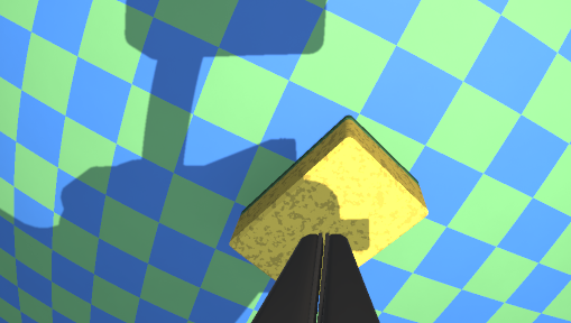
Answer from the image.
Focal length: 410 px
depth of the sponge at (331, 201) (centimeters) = 20.4
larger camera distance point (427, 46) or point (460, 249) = point (460, 249)
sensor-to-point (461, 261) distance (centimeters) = 25.4
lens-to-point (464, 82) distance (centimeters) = 20.3
